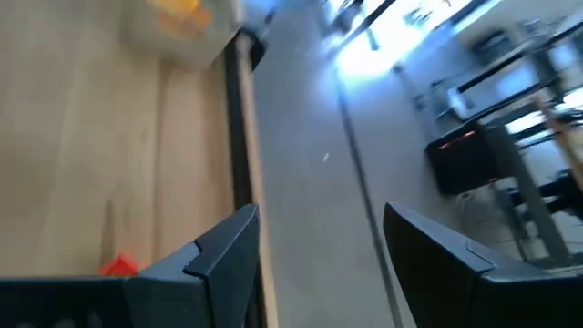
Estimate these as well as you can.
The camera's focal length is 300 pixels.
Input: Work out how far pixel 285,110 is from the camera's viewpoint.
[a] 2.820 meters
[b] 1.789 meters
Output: b
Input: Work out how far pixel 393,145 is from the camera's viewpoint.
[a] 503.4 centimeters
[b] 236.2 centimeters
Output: b
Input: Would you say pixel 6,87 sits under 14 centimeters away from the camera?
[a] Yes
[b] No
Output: b
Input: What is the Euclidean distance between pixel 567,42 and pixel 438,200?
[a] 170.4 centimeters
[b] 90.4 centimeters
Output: a
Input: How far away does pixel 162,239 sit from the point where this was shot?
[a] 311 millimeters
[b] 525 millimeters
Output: a
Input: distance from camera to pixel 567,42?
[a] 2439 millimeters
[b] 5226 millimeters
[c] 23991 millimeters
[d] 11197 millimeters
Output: a
